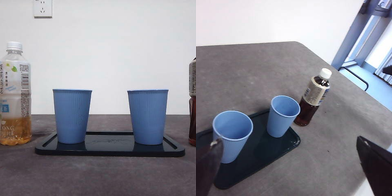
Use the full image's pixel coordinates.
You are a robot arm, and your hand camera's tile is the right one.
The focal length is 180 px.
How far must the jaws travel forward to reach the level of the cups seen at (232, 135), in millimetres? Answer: 292 millimetres.
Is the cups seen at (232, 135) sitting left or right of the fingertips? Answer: Left.
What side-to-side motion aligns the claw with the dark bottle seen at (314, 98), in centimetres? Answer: Right: 7.0 centimetres.
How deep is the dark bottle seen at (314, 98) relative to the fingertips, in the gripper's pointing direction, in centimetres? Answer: 41.3 centimetres.
